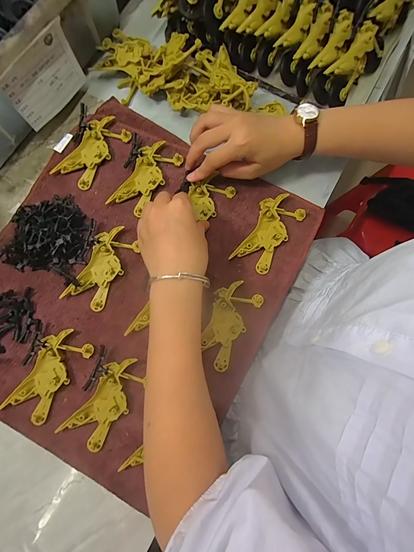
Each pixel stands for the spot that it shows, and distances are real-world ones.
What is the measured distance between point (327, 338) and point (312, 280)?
152 millimetres

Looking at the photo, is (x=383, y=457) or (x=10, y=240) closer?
(x=383, y=457)

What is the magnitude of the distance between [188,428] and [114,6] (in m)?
0.535

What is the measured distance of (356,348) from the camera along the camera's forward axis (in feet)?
0.649

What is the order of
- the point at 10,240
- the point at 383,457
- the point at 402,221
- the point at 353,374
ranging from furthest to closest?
1. the point at 402,221
2. the point at 10,240
3. the point at 353,374
4. the point at 383,457

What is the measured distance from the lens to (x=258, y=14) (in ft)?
1.109

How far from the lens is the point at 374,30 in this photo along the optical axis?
0.341m

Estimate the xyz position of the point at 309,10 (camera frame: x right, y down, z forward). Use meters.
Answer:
(0.131, -0.340, 0.344)

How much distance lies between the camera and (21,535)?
27.6 centimetres

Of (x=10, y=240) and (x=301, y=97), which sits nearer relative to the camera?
(x=10, y=240)

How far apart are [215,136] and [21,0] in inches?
12.32

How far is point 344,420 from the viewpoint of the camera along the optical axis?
173mm

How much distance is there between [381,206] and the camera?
2.135 ft

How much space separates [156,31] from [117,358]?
459mm

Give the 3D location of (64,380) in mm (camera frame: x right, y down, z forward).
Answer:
(-155, 114, 292)

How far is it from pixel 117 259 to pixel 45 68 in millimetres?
241

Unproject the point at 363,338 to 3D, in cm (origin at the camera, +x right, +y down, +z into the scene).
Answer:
(11.6, 4.6, 19.9)

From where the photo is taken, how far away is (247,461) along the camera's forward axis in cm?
20.4

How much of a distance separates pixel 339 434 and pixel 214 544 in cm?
10.0

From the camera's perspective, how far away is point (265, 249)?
0.327m

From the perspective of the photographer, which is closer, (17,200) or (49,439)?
(49,439)

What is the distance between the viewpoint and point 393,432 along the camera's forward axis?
14.9 cm

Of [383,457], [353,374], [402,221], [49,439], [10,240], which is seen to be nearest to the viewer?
[383,457]
